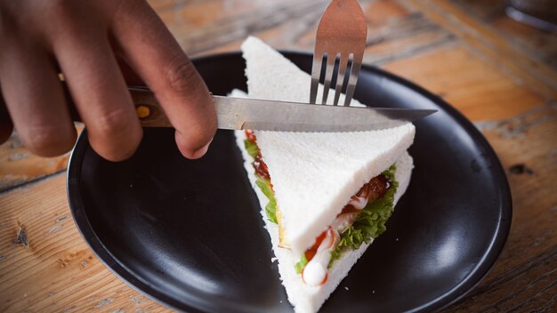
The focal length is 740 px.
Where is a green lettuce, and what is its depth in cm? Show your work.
Location: (368, 220)
Edge pixels: (329, 267), (398, 182)
Apparent size = √((398 - 329)² + (267 - 182)²) = 109 px
Actual size ≈ 5.1 cm
Depth = focal length · actual size / apparent size = 740 · 5.1 / 109 = 34.6 cm
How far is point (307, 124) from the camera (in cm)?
34.6
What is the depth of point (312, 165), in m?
0.348
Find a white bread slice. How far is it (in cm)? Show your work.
Location: (313, 155)
Edge pixels: (253, 37), (342, 208)
Apparent size = √((342 - 253)² + (208 - 37)²) = 193 px
Actual size ≈ 9.2 cm
Depth = focal length · actual size / apparent size = 740 · 9.2 / 193 = 35.3 cm
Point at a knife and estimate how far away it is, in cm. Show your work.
Location: (283, 116)
Edge pixels: (136, 110), (435, 110)
Apparent size = 435 - 136 = 299 px
Actual size ≈ 13.6 cm
Depth = focal length · actual size / apparent size = 740 · 13.6 / 299 = 33.7 cm
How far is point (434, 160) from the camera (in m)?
0.384
